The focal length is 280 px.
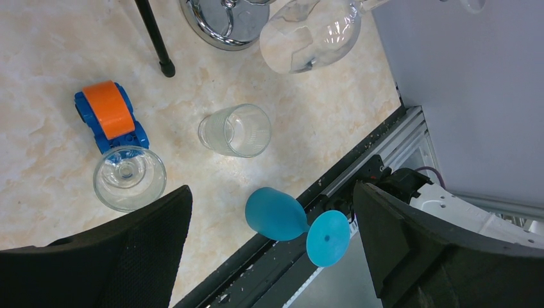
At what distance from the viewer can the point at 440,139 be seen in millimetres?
757

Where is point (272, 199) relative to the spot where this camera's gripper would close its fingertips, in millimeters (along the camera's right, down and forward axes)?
(-7, 53, 299)

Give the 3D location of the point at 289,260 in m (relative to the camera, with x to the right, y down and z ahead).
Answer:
(0.025, 0.204, 0.532)

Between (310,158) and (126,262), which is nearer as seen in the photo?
(126,262)

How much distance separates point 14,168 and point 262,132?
28.9cm

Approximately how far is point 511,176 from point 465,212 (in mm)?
367

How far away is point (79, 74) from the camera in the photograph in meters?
0.342

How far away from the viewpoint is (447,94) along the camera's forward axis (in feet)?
2.209

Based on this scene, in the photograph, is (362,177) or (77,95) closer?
(77,95)

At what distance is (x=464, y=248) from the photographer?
6.4 centimetres

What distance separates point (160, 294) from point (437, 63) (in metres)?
0.736

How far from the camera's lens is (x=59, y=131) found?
33.4 centimetres

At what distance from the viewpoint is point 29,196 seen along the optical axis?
323 mm

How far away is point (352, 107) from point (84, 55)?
486 millimetres

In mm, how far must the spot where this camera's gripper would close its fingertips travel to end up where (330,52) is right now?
161

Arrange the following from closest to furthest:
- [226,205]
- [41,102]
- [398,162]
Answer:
[41,102] < [226,205] < [398,162]

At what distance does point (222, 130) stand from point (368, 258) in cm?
24.2

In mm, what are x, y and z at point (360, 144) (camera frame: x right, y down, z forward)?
(191, -21, 632)

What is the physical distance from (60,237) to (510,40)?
811 millimetres

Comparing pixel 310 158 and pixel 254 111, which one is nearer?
pixel 254 111

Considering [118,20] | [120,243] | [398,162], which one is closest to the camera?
[120,243]

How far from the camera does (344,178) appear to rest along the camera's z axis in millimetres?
601

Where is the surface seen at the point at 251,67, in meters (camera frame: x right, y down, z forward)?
(-0.043, -0.147, 0.469)

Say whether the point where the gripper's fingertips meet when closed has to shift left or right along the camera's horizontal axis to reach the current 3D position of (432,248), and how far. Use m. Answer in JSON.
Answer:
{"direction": "right", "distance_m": 0.043}

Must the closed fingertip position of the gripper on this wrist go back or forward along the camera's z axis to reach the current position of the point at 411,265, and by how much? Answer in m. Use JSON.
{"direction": "back", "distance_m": 0.061}

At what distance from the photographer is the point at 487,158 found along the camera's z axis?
687mm

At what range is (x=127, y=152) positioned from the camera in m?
0.326
